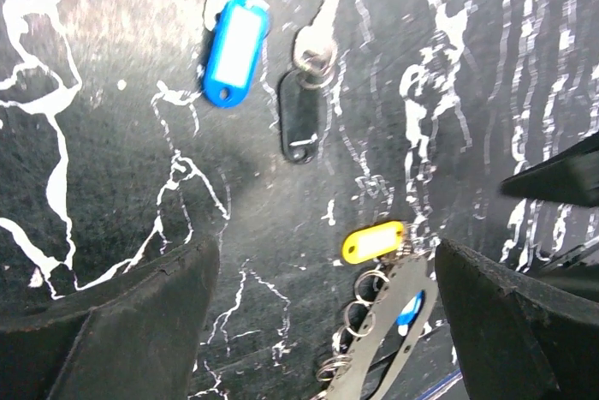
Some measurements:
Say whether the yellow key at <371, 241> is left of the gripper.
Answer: No
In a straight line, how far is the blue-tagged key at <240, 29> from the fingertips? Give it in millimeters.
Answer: 96 mm
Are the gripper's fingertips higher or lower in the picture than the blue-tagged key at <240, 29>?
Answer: Lower
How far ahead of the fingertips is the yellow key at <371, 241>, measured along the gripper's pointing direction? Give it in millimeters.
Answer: 51 mm
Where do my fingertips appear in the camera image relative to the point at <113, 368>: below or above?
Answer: Above
